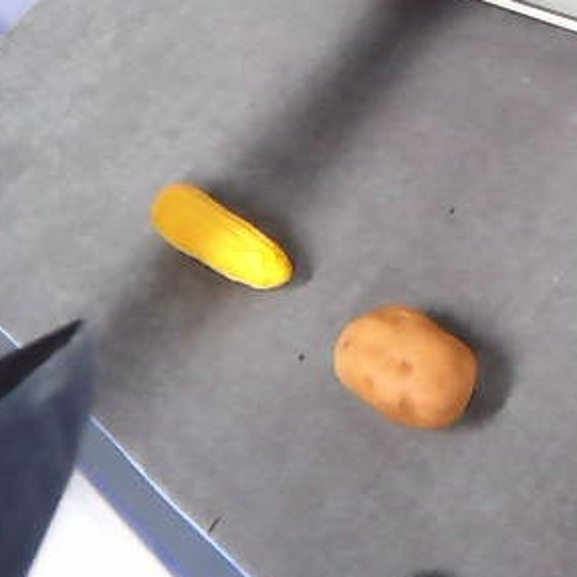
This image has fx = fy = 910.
- If the image were rotated a full 360 degrees, which side would the brown potato be on, left or right?
- right
- Which direction of camera yaw, right or left, would bring the brown potato closer to the middle of the image?
- right
